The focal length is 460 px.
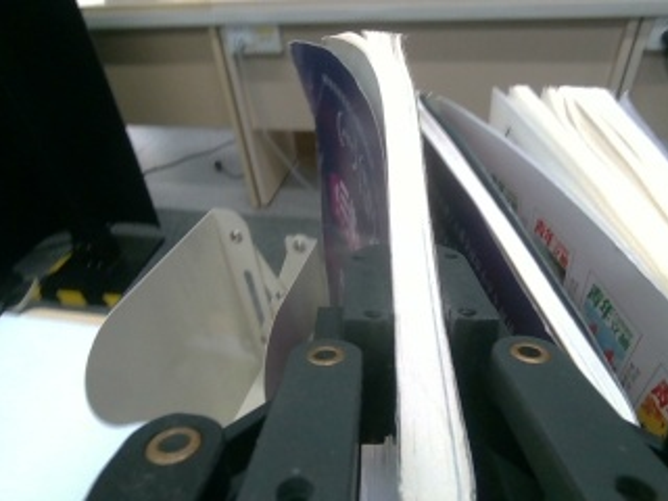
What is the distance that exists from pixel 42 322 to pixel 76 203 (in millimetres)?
1081

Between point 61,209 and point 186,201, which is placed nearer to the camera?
point 61,209

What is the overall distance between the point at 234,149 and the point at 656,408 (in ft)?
7.334

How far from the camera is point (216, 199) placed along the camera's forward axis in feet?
6.164

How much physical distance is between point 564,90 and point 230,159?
2049 mm

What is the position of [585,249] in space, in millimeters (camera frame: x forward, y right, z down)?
(127, 73, 0)

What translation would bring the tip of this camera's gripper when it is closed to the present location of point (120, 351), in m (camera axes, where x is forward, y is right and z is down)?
(0.139, -0.130, 0.048)

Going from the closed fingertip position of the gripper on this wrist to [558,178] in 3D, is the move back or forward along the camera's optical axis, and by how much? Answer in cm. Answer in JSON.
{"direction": "forward", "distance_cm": 3.3}

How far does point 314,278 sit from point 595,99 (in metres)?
0.187

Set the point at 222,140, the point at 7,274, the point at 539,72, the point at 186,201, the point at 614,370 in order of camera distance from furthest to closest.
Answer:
1. the point at 222,140
2. the point at 186,201
3. the point at 7,274
4. the point at 539,72
5. the point at 614,370

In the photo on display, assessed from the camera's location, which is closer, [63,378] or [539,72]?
[63,378]

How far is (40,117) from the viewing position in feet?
4.225

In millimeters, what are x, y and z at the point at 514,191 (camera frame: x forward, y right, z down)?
(162, 66, -22)

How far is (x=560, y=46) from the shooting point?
1.206 metres

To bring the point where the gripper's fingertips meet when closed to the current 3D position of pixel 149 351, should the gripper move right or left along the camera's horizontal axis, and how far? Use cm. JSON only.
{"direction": "left", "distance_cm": 12.4}

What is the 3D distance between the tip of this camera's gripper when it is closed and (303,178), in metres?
1.836

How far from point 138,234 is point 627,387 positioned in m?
1.709

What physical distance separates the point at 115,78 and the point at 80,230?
545mm

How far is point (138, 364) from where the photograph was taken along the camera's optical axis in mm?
266

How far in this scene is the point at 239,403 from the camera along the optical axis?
1.266 ft

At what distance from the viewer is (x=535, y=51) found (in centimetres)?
122.8

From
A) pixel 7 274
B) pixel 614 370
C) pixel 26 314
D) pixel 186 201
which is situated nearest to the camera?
pixel 614 370

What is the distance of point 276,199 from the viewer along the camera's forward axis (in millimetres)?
1836

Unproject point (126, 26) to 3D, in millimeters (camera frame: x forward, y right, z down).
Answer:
(1454, -649, -706)

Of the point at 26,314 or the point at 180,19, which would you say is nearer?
the point at 26,314

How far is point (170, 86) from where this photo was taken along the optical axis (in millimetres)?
1575

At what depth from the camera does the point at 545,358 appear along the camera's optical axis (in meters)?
0.068
